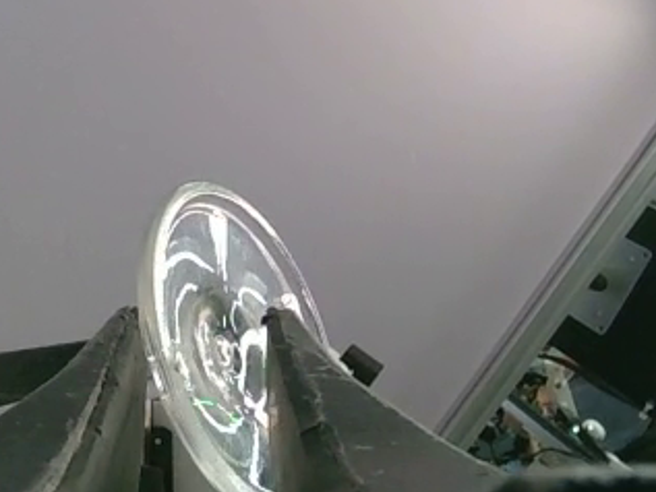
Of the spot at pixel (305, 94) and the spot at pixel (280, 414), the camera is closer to the spot at pixel (280, 414).
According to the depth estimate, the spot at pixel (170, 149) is 81.7 cm from the camera.
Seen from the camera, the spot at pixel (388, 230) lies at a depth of 86.2 cm.
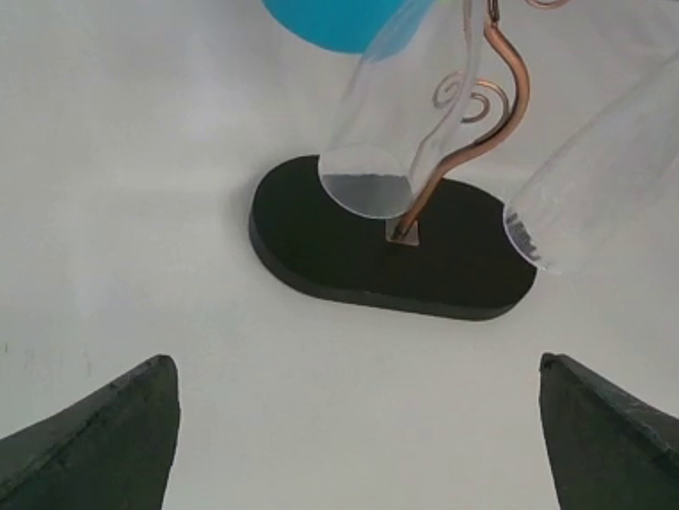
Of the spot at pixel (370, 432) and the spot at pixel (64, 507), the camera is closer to the spot at pixel (64, 507).
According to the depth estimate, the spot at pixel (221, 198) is 50.4 cm from the camera.
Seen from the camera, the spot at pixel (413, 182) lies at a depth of 45.4 cm.
